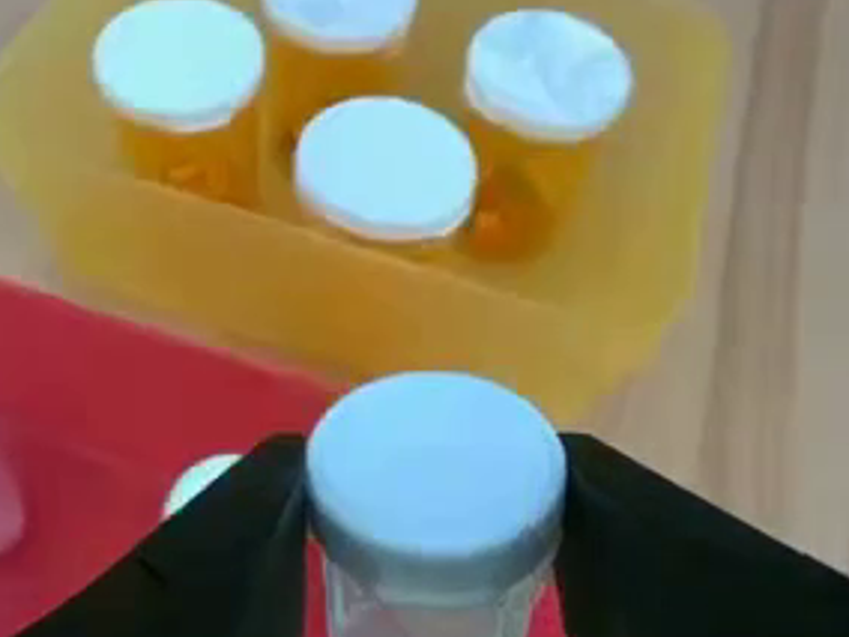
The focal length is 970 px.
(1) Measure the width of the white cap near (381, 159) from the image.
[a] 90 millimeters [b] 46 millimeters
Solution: b
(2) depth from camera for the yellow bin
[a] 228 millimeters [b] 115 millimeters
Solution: a
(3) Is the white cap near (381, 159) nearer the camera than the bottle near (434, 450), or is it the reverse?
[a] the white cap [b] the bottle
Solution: b
